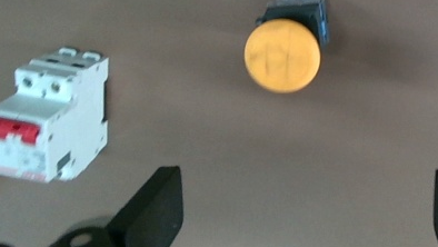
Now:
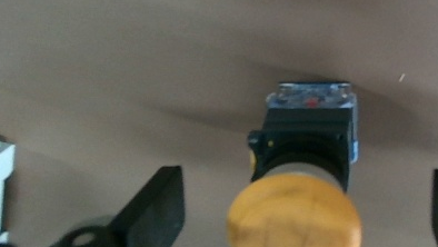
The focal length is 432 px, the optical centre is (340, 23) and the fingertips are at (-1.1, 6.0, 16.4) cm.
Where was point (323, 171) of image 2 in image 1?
[296, 22]
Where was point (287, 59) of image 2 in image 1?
out of view
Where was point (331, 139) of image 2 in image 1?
[306, 17]
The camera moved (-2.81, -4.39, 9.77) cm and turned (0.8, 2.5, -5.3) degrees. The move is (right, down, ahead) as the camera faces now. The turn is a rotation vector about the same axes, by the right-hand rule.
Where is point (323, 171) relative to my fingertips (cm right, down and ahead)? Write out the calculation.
Match in image 1: (296, 22)
Lens distortion: small
Without the rotation = (296, 22) rotated by (-0.8, -2.5, 5.3) degrees = (277, 23)
Parallax in y = 23 − 171 = -148 px
Pixels from centre = 23 − 23 = 0 px
Depth = (focal length × move down − pixels from centre × move ahead) / parallax = (432 × (-4.39) − 0 × 9.77) / (-148) = (-1896.48 − 0) / (-148) = -1896.48 / (-148) = 12.8 cm
Right of the camera = (x − centre x) × depth / focal length = (323 − 340) × 12.8 / 432 = -0.5 cm
Down from the camera = (y − centre y) × depth / focal length = (171 − 23) × 12.8 / 432 = 4.4 cm
Offset = (right, down, depth) − fingertips = (-0.5, 4.4, 12.8) − (-1.1, 6.0, 16.4) = (0.6, -1.6, -3.6) cm
Would closing now pinch that exact spot? no
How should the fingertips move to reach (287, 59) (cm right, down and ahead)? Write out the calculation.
Match in image 1: out of view, so can't triangulate
Depth ≈ 18.8 cm
Right of the camera = (x − centre x) × depth / focal length = (287 − 340) × 18.8 / 432 = -2.3 cm
Down from the camera = (y − centre y) × depth / focal length = (59 − 23) × 18.8 / 432 = 1.6 cm
Offset = (right, down, depth) − fingertips = (-2.3, 1.6, 18.8) − (-1.1, 6.0, 16.4) = (-1.2, -4.4, 2.4) cm
Would closing now pinch that exact spot? no
